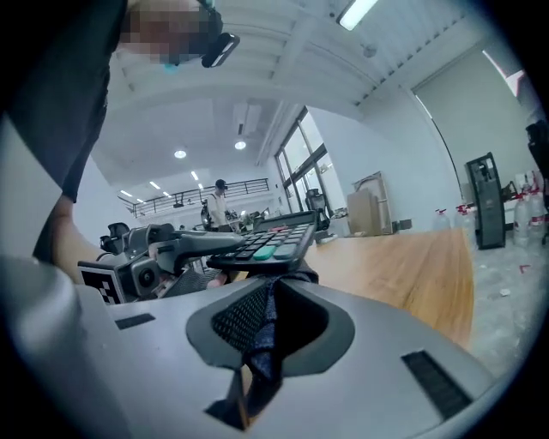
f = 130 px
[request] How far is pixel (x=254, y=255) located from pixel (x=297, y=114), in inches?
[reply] 221.9 in
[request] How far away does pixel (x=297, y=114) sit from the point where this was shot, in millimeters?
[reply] 4103 mm
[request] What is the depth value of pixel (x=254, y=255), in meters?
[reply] 0.114 m
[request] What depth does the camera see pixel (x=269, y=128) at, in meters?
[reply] 4.681 m
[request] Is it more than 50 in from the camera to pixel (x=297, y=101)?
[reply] yes
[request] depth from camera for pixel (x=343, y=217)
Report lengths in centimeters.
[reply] 282.9 cm
